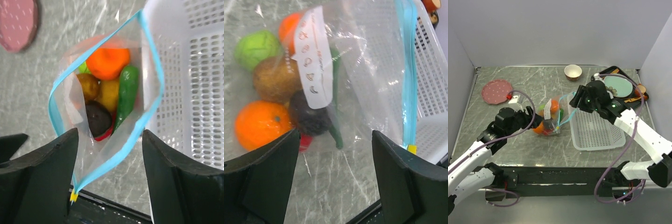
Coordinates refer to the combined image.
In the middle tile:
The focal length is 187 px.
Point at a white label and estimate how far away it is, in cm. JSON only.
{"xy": [316, 58], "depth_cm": 20.9}
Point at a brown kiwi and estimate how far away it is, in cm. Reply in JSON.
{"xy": [276, 77], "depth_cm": 22.1}
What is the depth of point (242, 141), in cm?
23.5
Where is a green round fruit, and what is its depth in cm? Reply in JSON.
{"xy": [257, 47], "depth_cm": 24.8}
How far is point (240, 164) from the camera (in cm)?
7.7
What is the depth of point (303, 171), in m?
0.318
